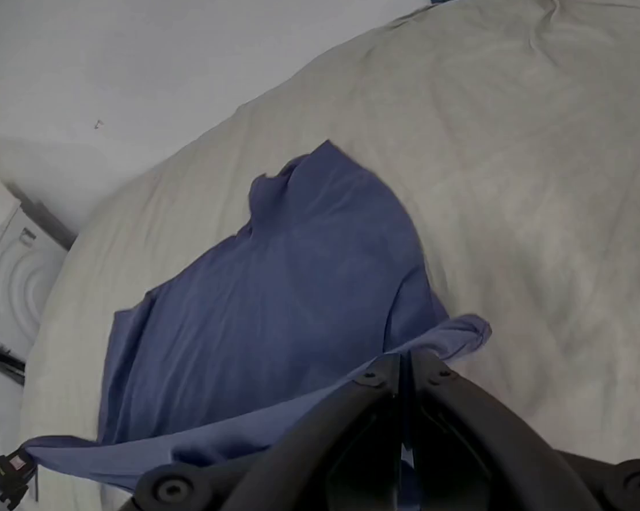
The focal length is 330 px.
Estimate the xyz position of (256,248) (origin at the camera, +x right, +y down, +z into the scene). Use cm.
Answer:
(-8.8, -0.8, 45.0)

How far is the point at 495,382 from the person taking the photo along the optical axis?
0.727 ft

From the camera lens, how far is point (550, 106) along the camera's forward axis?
1.012ft

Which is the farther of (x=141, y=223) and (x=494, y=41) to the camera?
(x=141, y=223)

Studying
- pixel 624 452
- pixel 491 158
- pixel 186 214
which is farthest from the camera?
pixel 186 214

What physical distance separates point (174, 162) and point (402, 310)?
91.5 centimetres

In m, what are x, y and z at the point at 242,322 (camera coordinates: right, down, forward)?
(-0.097, 0.082, 0.395)

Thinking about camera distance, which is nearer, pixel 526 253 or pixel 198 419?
pixel 526 253

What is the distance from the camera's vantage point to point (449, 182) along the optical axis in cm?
34.2

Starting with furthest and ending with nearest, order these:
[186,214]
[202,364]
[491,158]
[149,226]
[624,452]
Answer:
[149,226] → [186,214] → [202,364] → [491,158] → [624,452]

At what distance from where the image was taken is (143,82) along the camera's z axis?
906 mm

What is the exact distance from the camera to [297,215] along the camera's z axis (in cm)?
43.6

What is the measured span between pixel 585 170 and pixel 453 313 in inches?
8.12

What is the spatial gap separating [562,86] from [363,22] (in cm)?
69.8

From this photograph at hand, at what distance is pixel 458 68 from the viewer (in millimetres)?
451

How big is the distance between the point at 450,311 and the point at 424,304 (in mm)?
24

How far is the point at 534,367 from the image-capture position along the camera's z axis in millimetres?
209

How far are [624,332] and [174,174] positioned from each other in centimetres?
100.4

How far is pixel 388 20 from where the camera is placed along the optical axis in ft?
2.577

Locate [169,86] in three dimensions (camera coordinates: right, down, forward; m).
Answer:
(-0.526, -0.516, 0.927)

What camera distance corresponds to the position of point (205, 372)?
38.4 cm

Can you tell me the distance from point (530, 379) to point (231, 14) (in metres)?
1.062
